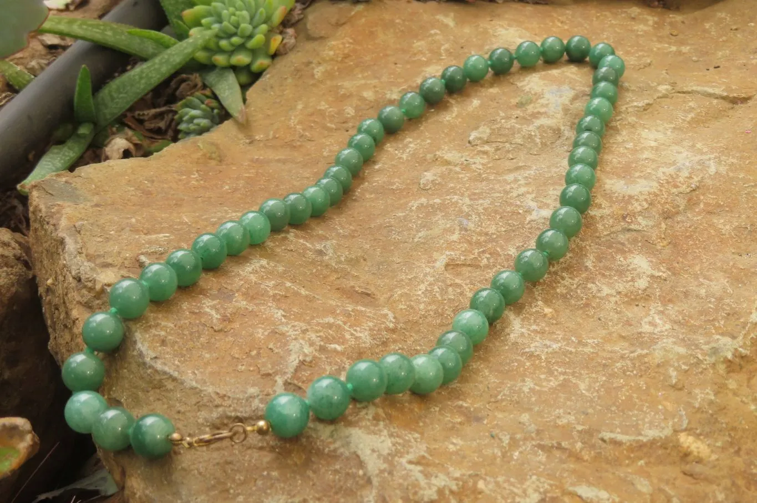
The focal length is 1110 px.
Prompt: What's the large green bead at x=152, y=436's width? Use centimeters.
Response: ~1.0 cm

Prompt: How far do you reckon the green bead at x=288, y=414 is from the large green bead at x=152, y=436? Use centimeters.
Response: ~3.1 cm

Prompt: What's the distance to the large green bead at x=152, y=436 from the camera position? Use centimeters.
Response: ~24.9 cm

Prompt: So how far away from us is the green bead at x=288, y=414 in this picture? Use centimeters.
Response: ~24.9 cm

